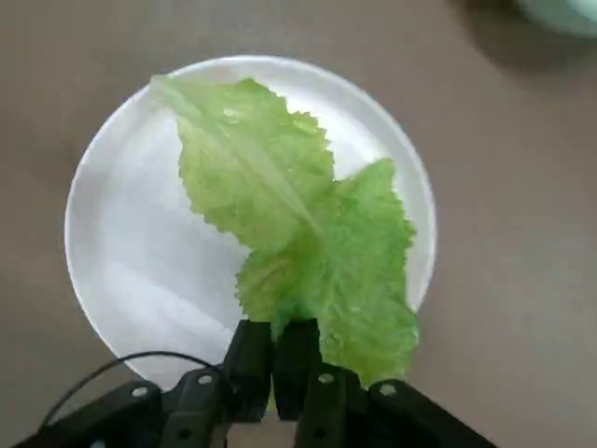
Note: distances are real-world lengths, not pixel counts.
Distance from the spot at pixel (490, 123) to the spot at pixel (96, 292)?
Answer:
~23.0 cm
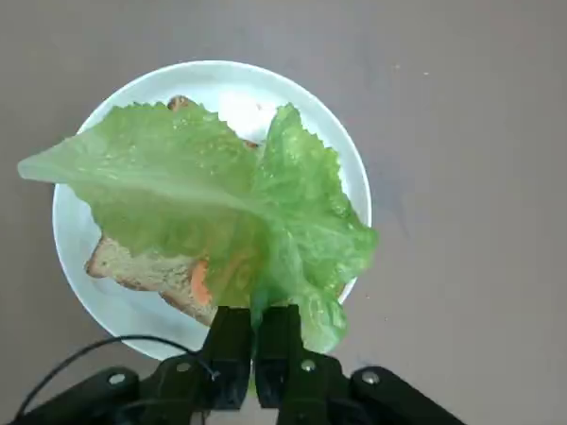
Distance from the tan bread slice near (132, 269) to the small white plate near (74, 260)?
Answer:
~3.3 cm
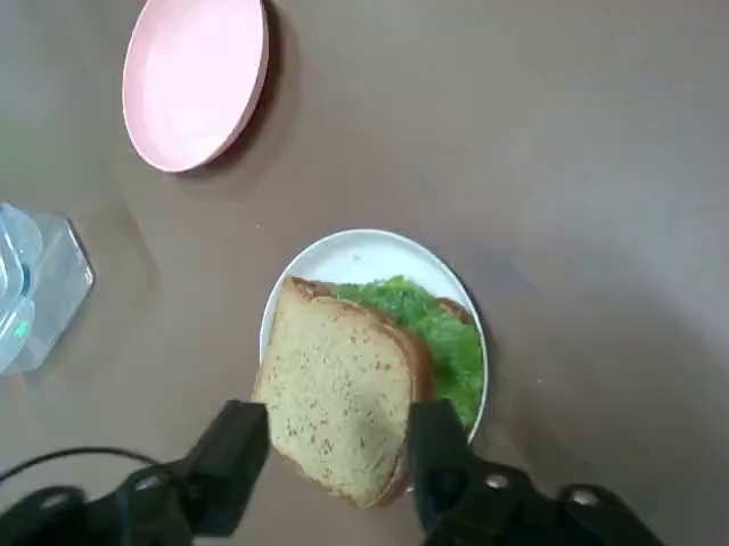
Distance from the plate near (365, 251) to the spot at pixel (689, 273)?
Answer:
~19.8 cm
